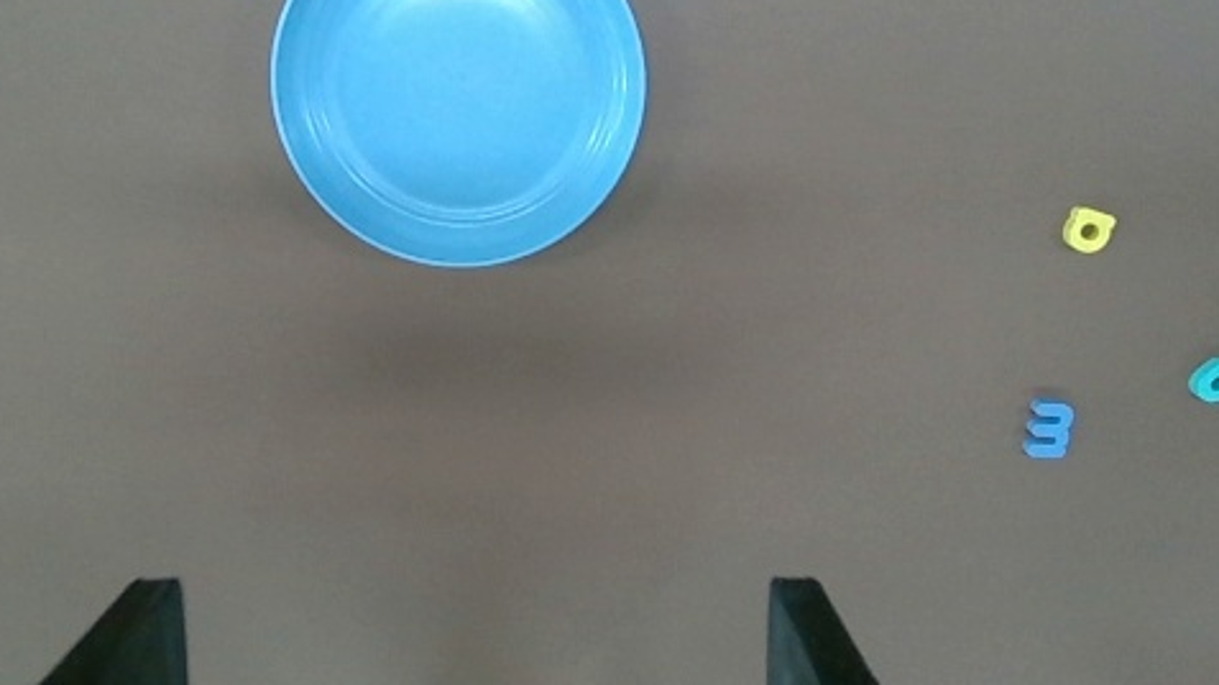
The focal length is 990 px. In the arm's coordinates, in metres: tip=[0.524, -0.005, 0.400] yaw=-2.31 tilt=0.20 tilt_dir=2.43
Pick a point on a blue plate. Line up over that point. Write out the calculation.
Blue plate: pixel (461, 77)
Going straight down, the gripper lands at: (516, 136)
Gap right in the image ≈ -0.030 m
Gap up in the image ≈ 0.033 m
Image right, in the arm's axes = (cos(yaw), sin(yaw)) = (cos(-2.31), sin(-2.31)) = (-0.674, -0.739)
Image up, in the arm's axes = (-sin(yaw), cos(yaw)) = (0.739, -0.674)
Move = gap right * image right + gap up * image up = -0.030 * (-0.674, -0.739) + 0.033 * (0.739, -0.674) = (0.045, 0.000) m
Target = tip + move = (0.524, -0.005) + (0.045, 0.000) = (0.569, -0.005) m
Distance to move = sqrt(0.045^2 + 0.000^2) = 0.045 m
Lined up before the move (within 0.02 m)? 0.045 >= 0.02, so no
